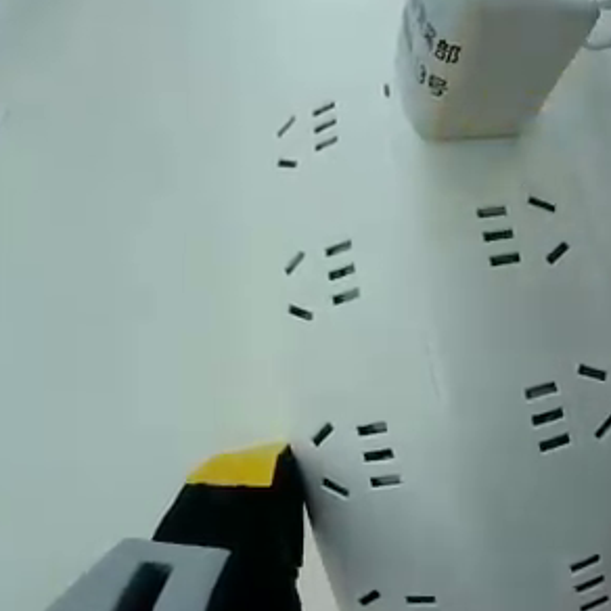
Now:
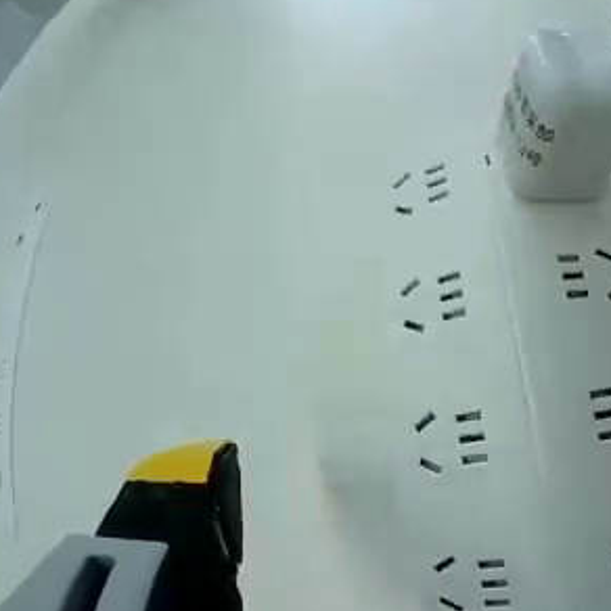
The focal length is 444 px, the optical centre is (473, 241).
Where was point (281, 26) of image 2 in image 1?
out of view
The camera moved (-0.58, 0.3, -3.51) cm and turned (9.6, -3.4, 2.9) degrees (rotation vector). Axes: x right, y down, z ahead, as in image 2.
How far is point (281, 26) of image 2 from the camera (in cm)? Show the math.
Same point in image 1: out of view, so can't triangulate
Depth ≈ 29.3 cm
